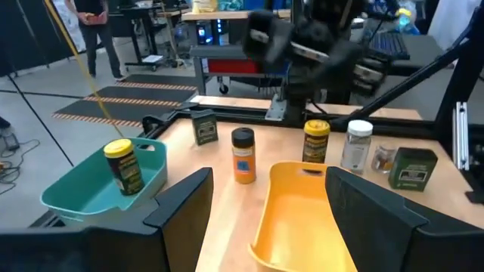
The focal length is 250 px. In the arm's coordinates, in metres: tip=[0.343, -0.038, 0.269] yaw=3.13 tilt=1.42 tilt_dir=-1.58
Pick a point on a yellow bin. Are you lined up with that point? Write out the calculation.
Yellow bin: at (291, 211)
Spot straight below the gripper: below the picture
Error right in the picture ≈ 0.070 m
Error up in the picture ≈ 0.237 m
Picture right, in the arm's axes = (cos(yaw), sin(yaw)) = (cos(3.13), sin(3.13)) = (-1.000, 0.012)
Picture up, in the arm's axes = (-sin(yaw), cos(yaw)) = (-0.012, -1.000)
Move = error right * picture right + error up * picture up = 0.070 * (-1.000, 0.012) + 0.237 * (-0.012, -1.000) = (-0.073, -0.236) m
Target = tip + move = (0.343, -0.038) + (-0.073, -0.236) = (0.270, -0.274) m
Length of the move = sqrt((-0.073)^2 + (-0.236)^2) = 0.247 m
Lined up (within 0.02 m)? 0.247 >= 0.02, so no
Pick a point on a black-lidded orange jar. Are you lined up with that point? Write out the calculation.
Black-lidded orange jar: at (242, 154)
Spot straight below the gripper: below the picture
Error right in the picture ≈ -0.019 m
Error up in the picture ≈ 0.320 m
Picture right, in the arm's axes = (cos(yaw), sin(yaw)) = (cos(3.13), sin(3.13)) = (-1.000, 0.012)
Picture up, in the arm's axes = (-sin(yaw), cos(yaw)) = (-0.012, -1.000)
Move = error right * picture right + error up * picture up = -0.019 * (-1.000, 0.012) + 0.320 * (-0.012, -1.000) = (0.015, -0.320) m
Target = tip + move = (0.343, -0.038) + (0.015, -0.320) = (0.358, -0.358) m
Length of the move = sqrt(0.015^2 + (-0.320)^2) = 0.320 m
Lined up (within 0.02 m)? 0.320 >= 0.02, so no
